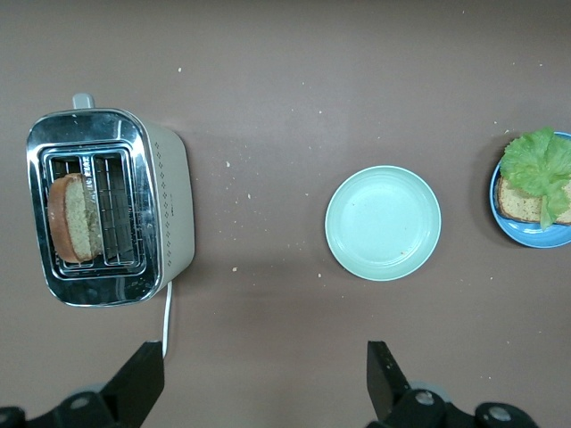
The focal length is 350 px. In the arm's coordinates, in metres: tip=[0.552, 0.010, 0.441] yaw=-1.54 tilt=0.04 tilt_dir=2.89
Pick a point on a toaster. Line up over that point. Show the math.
Toaster: pixel (131, 160)
Where the gripper would land: (285, 219)
Error right in the image ≈ -0.180 m
Error up in the image ≈ 0.103 m
Image right, in the arm's axes = (cos(yaw), sin(yaw)) = (cos(-1.54), sin(-1.54)) = (0.031, -1.000)
Image up, in the arm's axes = (-sin(yaw), cos(yaw)) = (1.000, 0.031)
Move = error right × image right + error up × image up = -0.180 × (0.031, -1.000) + 0.103 × (1.000, 0.031) = (0.097, 0.183) m
New position = tip + move = (0.552, 0.010) + (0.097, 0.183) = (0.649, 0.193) m
Distance to move = √(0.097² + 0.183²) = 0.207 m
Lined up to begin with (within 0.02 m)? 0.207 ≥ 0.02, so no
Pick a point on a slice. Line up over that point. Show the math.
Slice: pixel (72, 209)
Where the gripper would land: (285, 219)
Error right in the image ≈ -0.238 m
Error up in the image ≈ 0.047 m
Image right, in the arm's axes = (cos(yaw), sin(yaw)) = (cos(-1.54), sin(-1.54)) = (0.031, -1.000)
Image up, in the arm's axes = (-sin(yaw), cos(yaw)) = (1.000, 0.031)
Move = error right × image right + error up × image up = -0.238 × (0.031, -1.000) + 0.047 × (1.000, 0.031) = (0.040, 0.239) m
New position = tip + move = (0.552, 0.010) + (0.040, 0.239) = (0.592, 0.249) m
Distance to move = √(0.040² + 0.239²) = 0.242 m
Lined up to begin with (within 0.02 m)? 0.242 ≥ 0.02, so no
